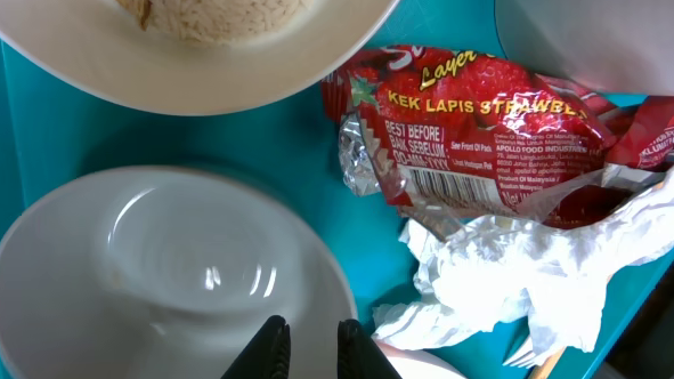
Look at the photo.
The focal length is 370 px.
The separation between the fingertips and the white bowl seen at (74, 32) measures 10 cm.
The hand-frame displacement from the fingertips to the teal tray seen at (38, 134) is 10 cm left, 3 cm up and 7 cm forward.
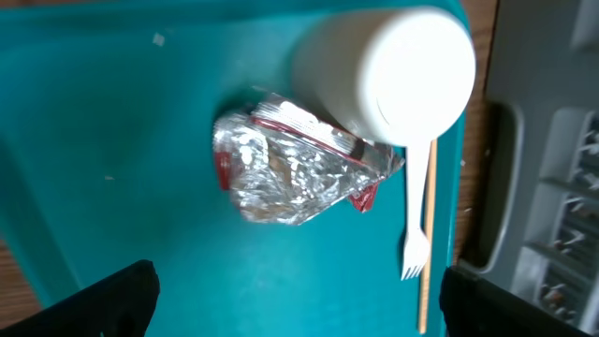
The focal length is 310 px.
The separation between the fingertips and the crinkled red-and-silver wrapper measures 8 cm.
